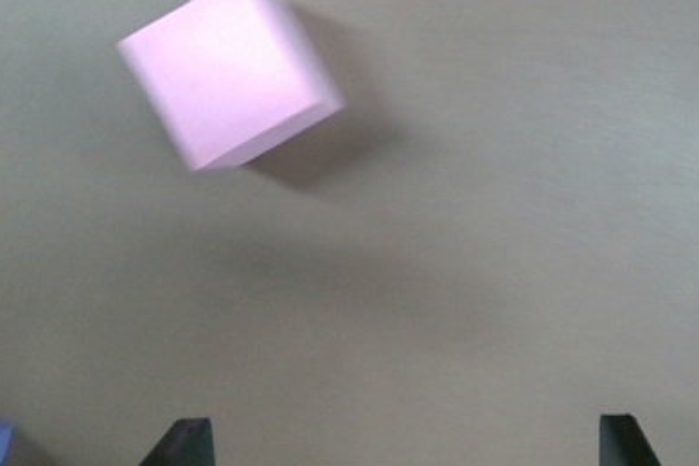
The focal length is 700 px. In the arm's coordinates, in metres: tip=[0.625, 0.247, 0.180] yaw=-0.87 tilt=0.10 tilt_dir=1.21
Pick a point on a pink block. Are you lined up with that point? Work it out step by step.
Pink block: pixel (227, 67)
Going straight down, the gripper lands at: (445, 281)
Offset right in the image ≈ -0.086 m
Offset up in the image ≈ 0.101 m
Image right, in the arm's axes = (cos(yaw), sin(yaw)) = (cos(-0.87), sin(-0.87)) = (0.645, -0.764)
Image up, in the arm's axes = (-sin(yaw), cos(yaw)) = (0.764, 0.645)
Move = offset right · image right + offset up · image up = -0.086 · (0.645, -0.764) + 0.101 · (0.764, 0.645) = (0.022, 0.131) m
New position = tip + move = (0.625, 0.247) + (0.022, 0.131) = (0.647, 0.378) m
Length of the move = √(0.022² + 0.131²) = 0.133 m
Lined up (within 0.02 m)? 0.133 ≥ 0.02, so no
